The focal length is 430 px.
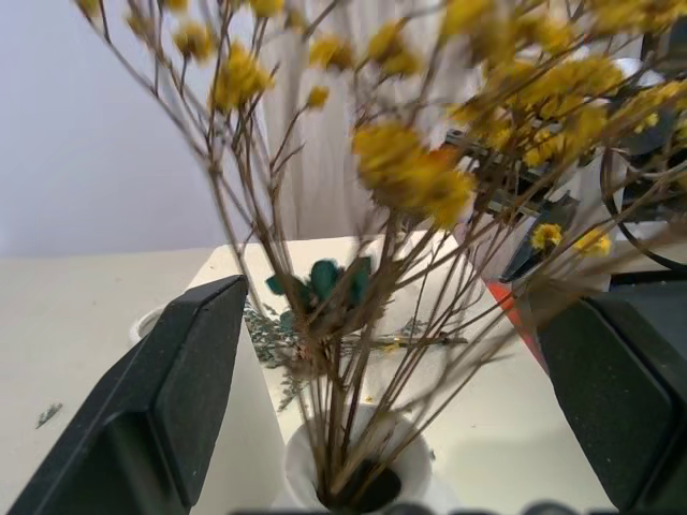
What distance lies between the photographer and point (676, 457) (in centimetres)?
6.2

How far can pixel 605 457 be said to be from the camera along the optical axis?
0.075 meters

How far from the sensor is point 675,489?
0.062 meters

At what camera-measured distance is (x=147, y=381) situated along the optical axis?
6.3 cm

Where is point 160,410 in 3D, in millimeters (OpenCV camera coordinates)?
(-26, 22, 61)

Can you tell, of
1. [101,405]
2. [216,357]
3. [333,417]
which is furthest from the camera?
[333,417]

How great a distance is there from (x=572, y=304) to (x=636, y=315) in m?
0.011

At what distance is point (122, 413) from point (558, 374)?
8.4 centimetres

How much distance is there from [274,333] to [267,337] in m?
0.011

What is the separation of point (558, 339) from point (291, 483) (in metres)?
0.113

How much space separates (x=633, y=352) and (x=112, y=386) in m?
0.083

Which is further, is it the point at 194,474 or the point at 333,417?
the point at 333,417

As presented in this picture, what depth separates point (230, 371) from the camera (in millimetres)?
92

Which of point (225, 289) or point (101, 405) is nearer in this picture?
point (101, 405)

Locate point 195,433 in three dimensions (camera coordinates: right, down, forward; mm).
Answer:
(-25, 30, 72)

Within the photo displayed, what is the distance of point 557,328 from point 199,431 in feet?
0.247

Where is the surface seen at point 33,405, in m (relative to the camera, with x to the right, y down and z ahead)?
(-0.286, 0.134, 0.388)

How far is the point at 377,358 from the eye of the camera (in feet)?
1.304

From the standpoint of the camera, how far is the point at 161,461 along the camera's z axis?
6.4 cm

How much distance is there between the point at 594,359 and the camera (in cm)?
7.8

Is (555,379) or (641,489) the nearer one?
(641,489)

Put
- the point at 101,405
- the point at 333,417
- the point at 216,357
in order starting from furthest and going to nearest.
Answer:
the point at 333,417
the point at 216,357
the point at 101,405

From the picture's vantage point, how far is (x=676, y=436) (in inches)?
2.39
